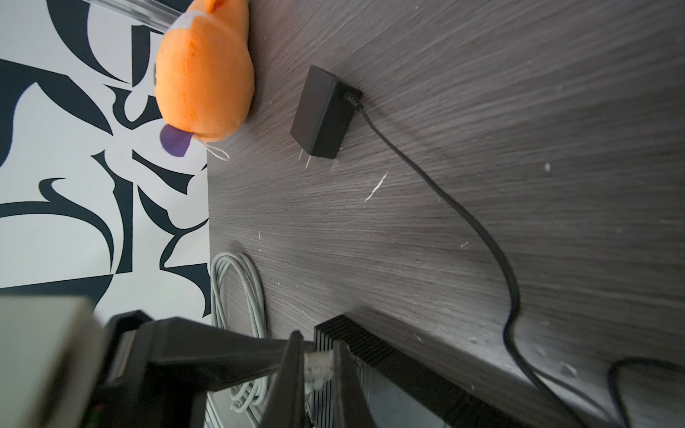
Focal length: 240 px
### From where this photo was taken, how far away is the surface at [358, 269]?
Around 17.1 centimetres.

### the surface at [554, 97] or the surface at [60, 271] nearer to camera
The surface at [554, 97].

### Looking at this photo, would you say the surface at [284, 113] is nearer to the camera than the surface at [128, 82]?
Yes.

### Give the depth of the surface at [512, 100] relative to the camera.
Around 10.1 centimetres.

### Distance of the surface at [435, 146] from the lens?
Around 12.6 centimetres.

